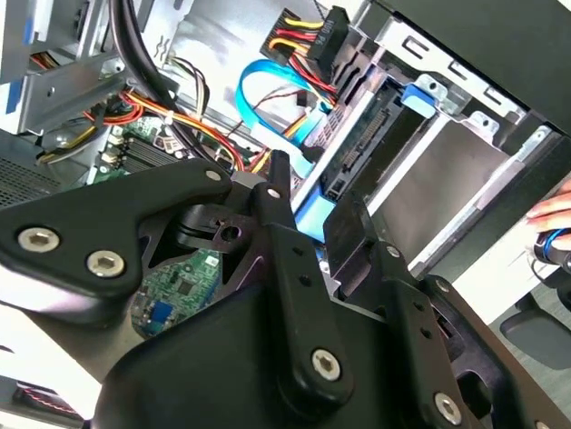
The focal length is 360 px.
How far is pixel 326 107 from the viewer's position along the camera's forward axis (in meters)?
0.25

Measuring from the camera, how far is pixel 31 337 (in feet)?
0.20

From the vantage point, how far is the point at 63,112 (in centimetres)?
21.3

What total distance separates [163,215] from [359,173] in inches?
5.26

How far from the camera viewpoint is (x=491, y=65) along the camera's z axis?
0.15 metres

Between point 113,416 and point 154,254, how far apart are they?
2.02 inches

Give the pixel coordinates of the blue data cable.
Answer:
(260, 65)

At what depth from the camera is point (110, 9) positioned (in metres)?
0.18

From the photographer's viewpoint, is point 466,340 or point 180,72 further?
point 180,72

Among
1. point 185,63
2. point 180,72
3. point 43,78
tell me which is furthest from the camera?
point 180,72

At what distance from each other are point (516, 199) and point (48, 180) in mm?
357

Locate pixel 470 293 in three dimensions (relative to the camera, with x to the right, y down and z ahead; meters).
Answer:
(0.235, 0.100, 0.453)

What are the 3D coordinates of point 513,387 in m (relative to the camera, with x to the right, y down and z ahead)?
(0.056, 0.043, 0.088)

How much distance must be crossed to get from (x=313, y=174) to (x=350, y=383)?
154mm

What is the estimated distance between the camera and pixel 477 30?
14.6 centimetres

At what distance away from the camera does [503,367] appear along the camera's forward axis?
93 mm

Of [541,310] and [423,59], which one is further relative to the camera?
[541,310]

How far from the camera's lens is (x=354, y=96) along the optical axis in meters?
0.21
